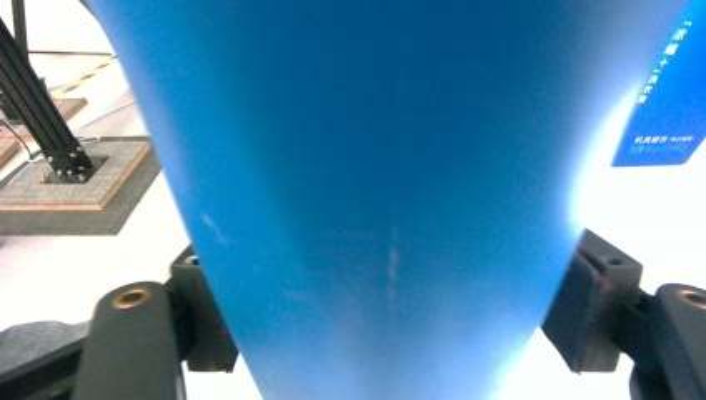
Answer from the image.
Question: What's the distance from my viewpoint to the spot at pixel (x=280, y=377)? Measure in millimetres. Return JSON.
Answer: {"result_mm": 74}

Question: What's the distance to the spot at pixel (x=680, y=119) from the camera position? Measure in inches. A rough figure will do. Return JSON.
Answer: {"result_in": 11}

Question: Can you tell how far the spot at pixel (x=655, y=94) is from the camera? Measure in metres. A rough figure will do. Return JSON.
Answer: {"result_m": 0.26}

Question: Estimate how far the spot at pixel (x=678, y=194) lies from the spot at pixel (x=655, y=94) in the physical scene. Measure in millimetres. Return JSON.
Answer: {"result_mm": 79}

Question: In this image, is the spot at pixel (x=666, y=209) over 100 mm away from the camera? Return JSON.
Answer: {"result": true}

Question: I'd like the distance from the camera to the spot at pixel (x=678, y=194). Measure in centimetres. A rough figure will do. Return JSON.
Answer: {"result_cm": 27}

